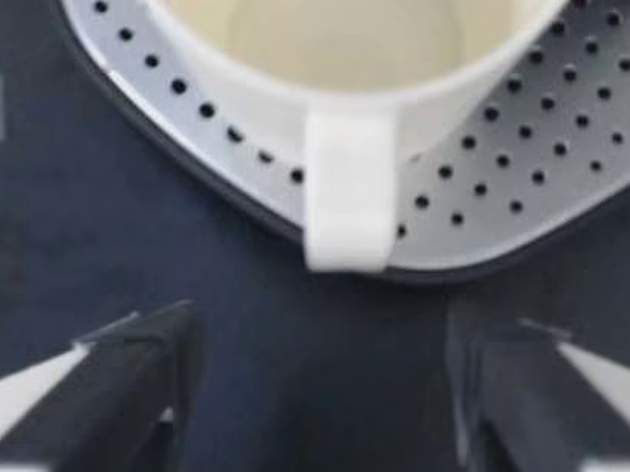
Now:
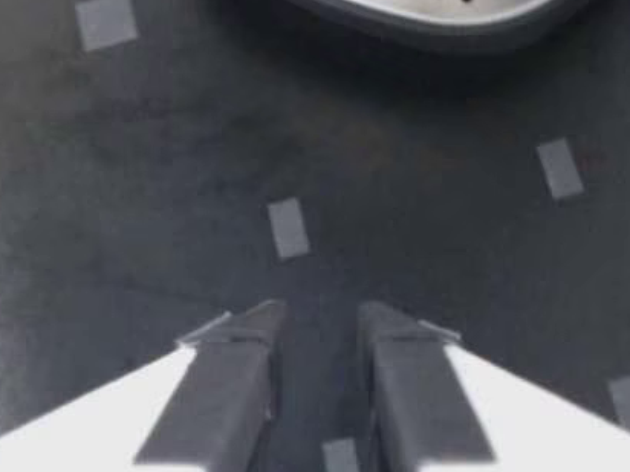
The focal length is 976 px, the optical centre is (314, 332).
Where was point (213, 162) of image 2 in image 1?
[66, 327]
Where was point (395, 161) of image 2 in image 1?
[284, 373]
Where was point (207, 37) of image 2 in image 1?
[89, 161]
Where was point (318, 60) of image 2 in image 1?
[219, 222]
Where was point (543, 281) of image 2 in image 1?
out of view
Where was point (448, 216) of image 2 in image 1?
[332, 457]
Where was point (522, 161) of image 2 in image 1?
[434, 406]
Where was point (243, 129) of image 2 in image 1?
[111, 292]
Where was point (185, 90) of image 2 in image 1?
[50, 226]
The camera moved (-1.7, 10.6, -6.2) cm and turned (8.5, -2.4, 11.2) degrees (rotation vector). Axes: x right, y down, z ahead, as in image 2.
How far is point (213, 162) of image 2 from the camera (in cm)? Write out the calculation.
In image 1: (66, 327)
Lens distortion: small
With the camera's turn undone = (66, 327) rotated by (-8.5, 2.4, -11.2) degrees = (124, 516)
Shift in y = 516 - 162 = 354 px
Pixels from centre = 516 - 332 = 184 px
Depth = (focal length · move down - pixels from centre · move ahead) / shift = (976 · 10.6 - 184 · (-6.2)) / 354 = (10345.6 - (-1140.8)) / 354 = 11486.4 / 354 = 32.4 cm
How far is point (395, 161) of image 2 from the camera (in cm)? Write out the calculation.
In image 1: (284, 373)
Lens distortion: small
With the camera's turn undone = (284, 373) rotated by (-8.5, 2.4, -11.2) degrees = (348, 520)
Shift in y = 520 - 161 = 359 px
Pixels from centre = 520 - 332 = 188 px
Depth = (focal length · move down - pixels from centre · move ahead) / shift = (976 · 10.6 - 188 · (-6.2)) / 359 = (10345.6 - (-1165.6)) / 359 = 11511.2 / 359 = 32.1 cm
